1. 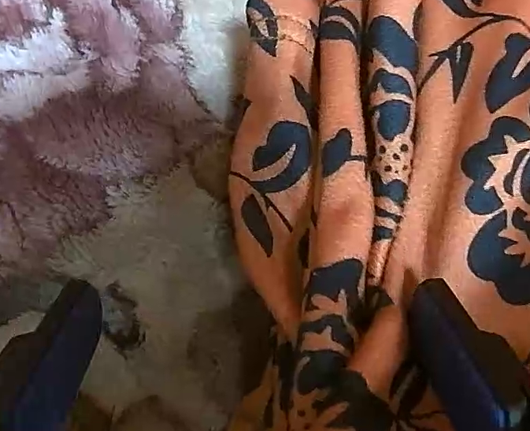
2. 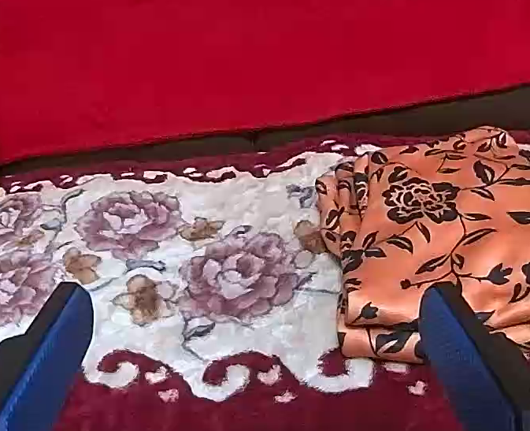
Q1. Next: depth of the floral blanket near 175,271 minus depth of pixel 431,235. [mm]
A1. 149 mm

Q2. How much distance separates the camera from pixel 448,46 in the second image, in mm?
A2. 690 mm

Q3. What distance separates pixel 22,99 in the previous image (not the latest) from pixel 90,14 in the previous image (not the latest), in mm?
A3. 47 mm

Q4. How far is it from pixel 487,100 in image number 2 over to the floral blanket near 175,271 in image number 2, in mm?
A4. 533 mm

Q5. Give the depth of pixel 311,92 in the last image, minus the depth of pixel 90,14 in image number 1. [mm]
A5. 567 mm

